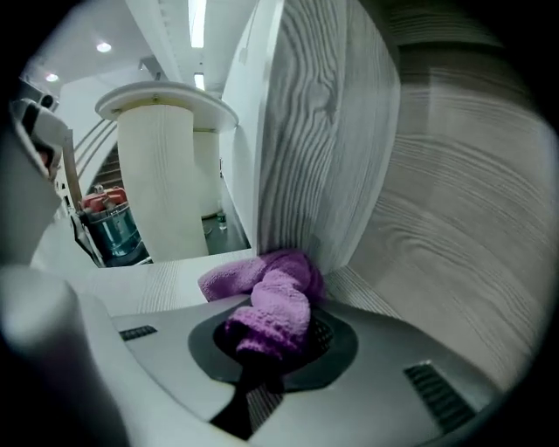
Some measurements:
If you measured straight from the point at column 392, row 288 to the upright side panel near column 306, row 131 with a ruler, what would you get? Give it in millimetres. 166 millimetres
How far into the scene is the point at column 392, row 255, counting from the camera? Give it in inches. 4.2 inches
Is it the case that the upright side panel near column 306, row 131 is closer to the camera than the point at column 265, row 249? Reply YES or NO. YES
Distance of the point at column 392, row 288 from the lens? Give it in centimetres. 10.5 centimetres
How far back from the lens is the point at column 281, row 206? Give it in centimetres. 8.8 centimetres
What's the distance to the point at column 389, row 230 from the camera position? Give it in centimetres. 10.9 centimetres
